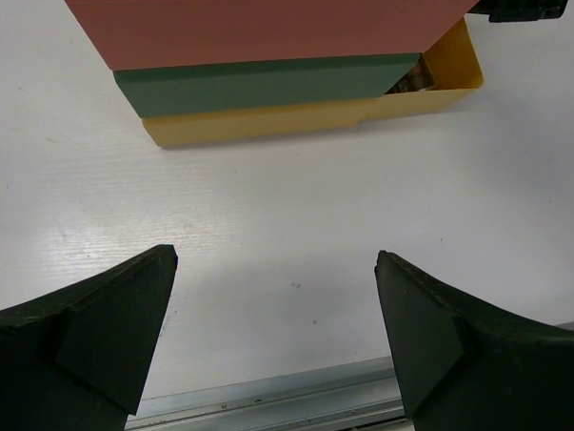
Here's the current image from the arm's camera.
**Question:** What is the distance between the camera and the surface at column 329, row 343? A rough figure will do.
**Answer:** 37 centimeters

**Question:** Where along the depth axis is the surface at column 498, row 101, counting from the camera? A rough figure will do.
**Answer:** 43 centimeters

**Question:** Give the range difference of the surface at column 81, row 251 relative to the surface at column 424, row 371. A rough figure will do.
**Answer:** 24 centimeters

**Question:** How far back from the lens is the surface at column 91, row 116? A rough figure will do.
**Answer:** 35 centimeters

